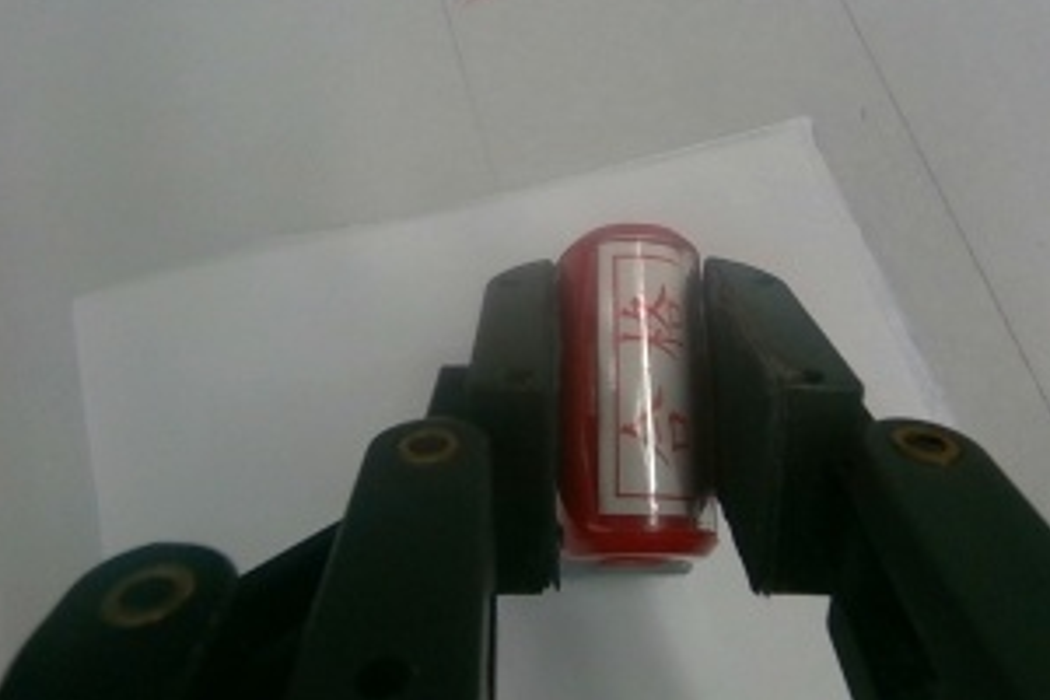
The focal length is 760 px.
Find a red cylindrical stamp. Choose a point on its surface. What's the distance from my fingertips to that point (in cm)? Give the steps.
Where the fingertips would meet: at (622, 326), depth: about 11.2 cm
Red cylindrical stamp: at (631, 481), depth: about 8.3 cm
Forward = object depth - fingertip depth = 8.3 - 11.2 = -2.9 cm
Right of the fingertips: about -0.1 cm
Down from the fingertips: about 1.5 cm
Distance = sqrt(forward^2 + right^2 + down^2) = sqrt((-2.9)^2 + (-0.1)^2 + 1.5^2) = 3.3 cm
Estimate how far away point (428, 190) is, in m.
0.159
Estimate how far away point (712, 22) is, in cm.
17.6
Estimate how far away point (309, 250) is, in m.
0.152
